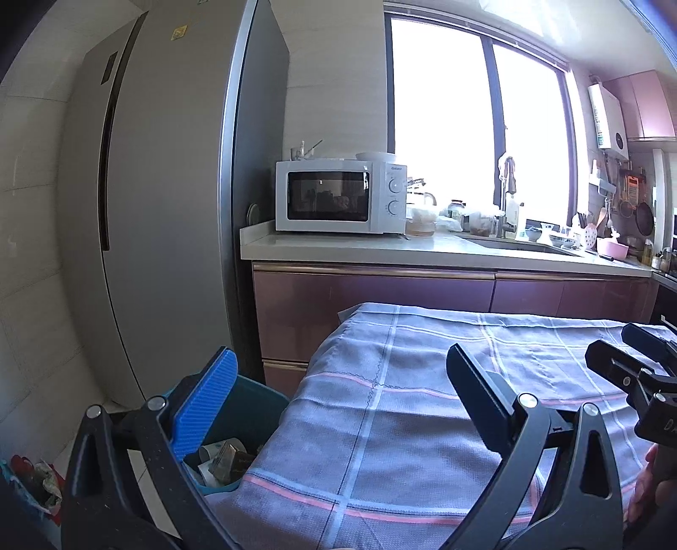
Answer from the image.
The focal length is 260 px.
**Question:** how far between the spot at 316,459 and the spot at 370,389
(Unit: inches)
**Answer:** 4.5 inches

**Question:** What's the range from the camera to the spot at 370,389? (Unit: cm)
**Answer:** 27.8 centimetres

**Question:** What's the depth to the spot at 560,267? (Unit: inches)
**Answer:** 27.1 inches

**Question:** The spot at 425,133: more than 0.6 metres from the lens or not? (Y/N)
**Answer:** Y

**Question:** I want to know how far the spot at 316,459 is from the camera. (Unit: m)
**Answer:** 0.183 metres

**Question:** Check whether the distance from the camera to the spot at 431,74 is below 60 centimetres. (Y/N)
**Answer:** N

